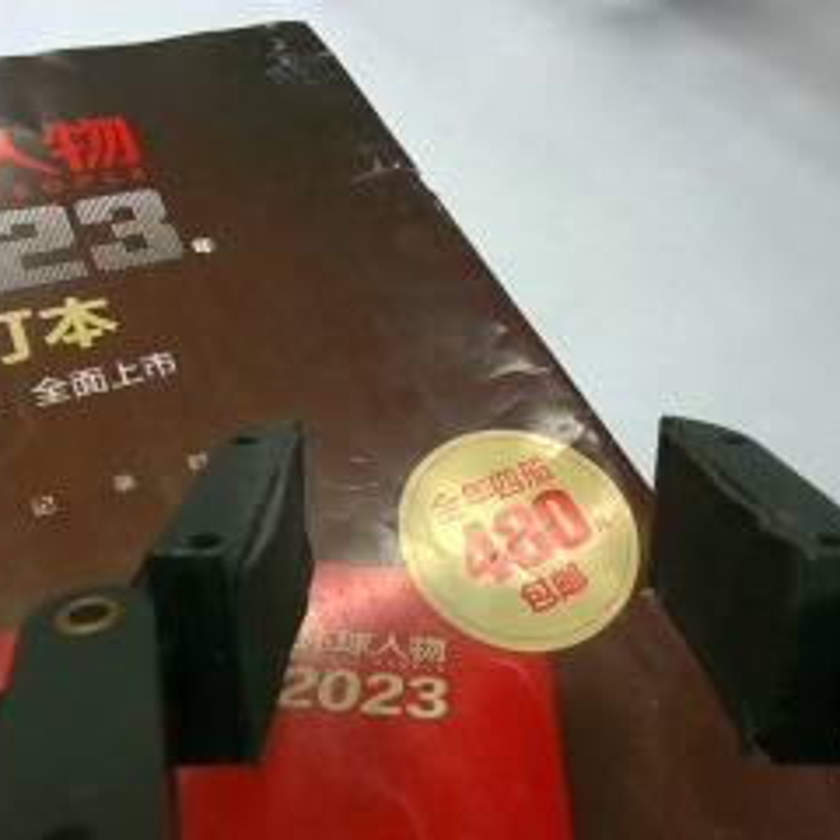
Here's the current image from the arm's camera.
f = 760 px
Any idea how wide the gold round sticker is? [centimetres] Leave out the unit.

4.3

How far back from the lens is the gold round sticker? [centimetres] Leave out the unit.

13.5

